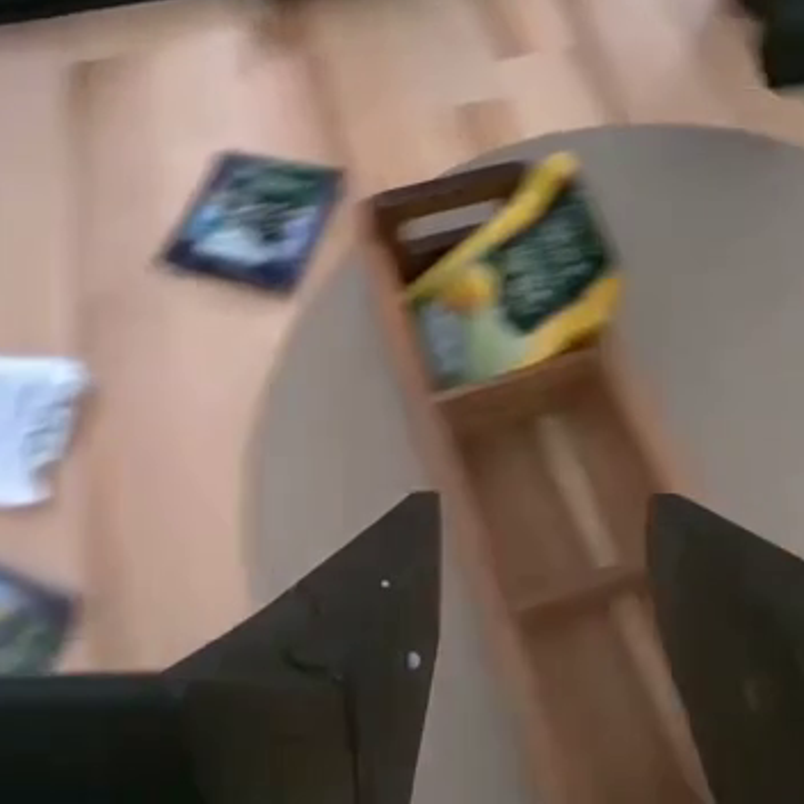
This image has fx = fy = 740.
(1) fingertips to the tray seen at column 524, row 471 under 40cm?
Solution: yes
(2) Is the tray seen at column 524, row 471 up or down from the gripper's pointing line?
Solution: down
